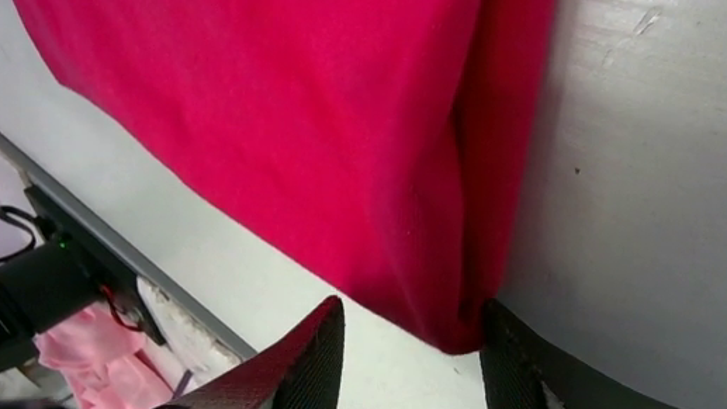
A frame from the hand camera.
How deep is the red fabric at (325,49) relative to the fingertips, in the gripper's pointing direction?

0.018 m

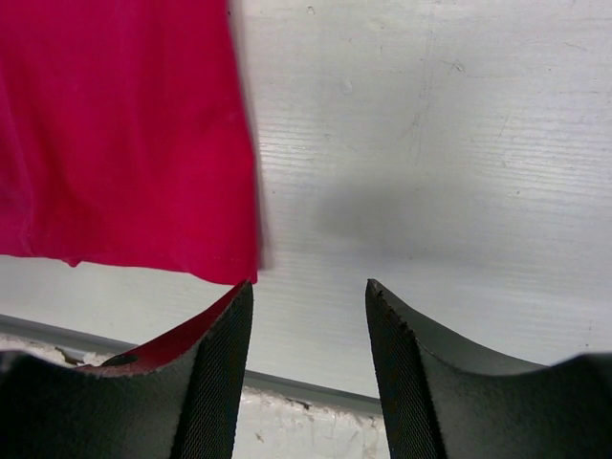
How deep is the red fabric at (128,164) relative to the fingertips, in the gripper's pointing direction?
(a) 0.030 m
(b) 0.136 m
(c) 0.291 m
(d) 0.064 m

d

